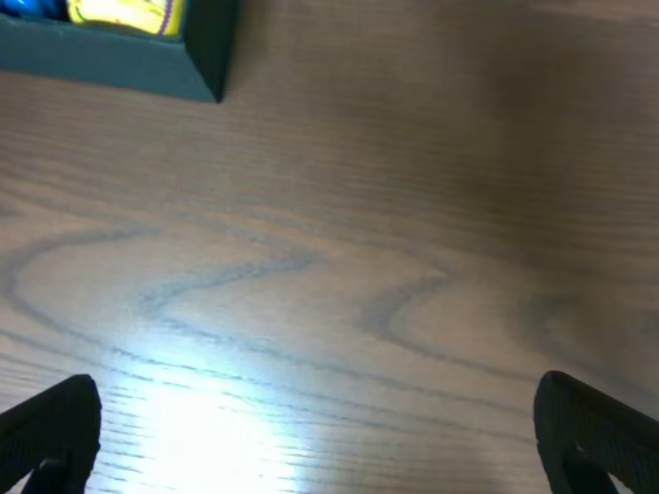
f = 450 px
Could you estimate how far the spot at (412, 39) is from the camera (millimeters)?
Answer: roughly 284 millimeters
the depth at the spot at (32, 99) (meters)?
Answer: roughly 0.274 meters
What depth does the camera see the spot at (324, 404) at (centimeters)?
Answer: roughly 27.2 centimeters
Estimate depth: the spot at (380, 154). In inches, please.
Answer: roughly 11.0 inches
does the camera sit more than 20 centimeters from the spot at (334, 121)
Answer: yes
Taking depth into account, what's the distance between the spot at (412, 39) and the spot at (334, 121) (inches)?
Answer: roughly 2.9 inches
